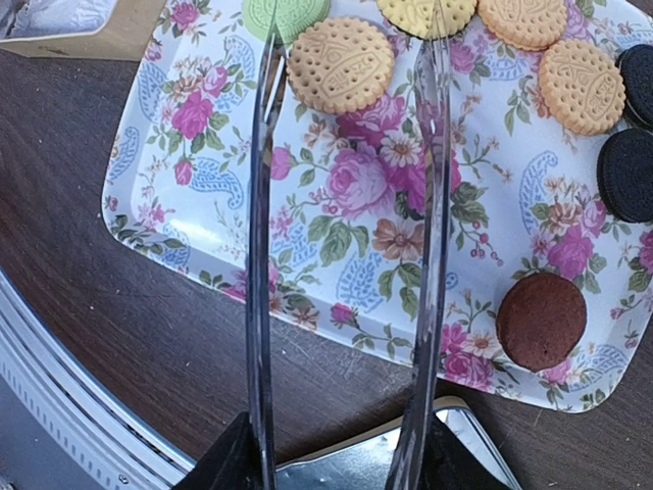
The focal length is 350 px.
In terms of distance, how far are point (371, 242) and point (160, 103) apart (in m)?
0.139

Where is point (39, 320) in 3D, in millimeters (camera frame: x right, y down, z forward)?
(-245, 65, 213)

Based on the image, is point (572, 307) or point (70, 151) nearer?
point (572, 307)

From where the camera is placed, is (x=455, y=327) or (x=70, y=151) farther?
(x=70, y=151)

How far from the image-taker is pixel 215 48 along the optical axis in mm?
159

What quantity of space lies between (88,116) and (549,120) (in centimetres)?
27.2

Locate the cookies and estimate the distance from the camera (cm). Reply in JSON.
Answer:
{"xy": [341, 63], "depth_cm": 13.6}

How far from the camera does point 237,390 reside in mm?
181

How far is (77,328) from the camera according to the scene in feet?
0.665

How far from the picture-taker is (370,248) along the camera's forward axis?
0.510 ft

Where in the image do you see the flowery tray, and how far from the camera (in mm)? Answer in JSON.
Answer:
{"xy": [338, 204], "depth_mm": 156}

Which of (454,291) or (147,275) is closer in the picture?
(454,291)

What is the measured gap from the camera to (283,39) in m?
0.144

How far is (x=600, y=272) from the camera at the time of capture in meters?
0.136

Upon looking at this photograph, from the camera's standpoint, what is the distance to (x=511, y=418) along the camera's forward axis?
15.4 centimetres

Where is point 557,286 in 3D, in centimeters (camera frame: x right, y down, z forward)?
(9.7, 1.9, 12.6)

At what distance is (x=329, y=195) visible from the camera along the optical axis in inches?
6.13

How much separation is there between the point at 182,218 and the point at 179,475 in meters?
0.190

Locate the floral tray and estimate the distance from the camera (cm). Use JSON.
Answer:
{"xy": [204, 175], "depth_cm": 16.6}

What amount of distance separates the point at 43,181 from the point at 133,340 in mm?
143
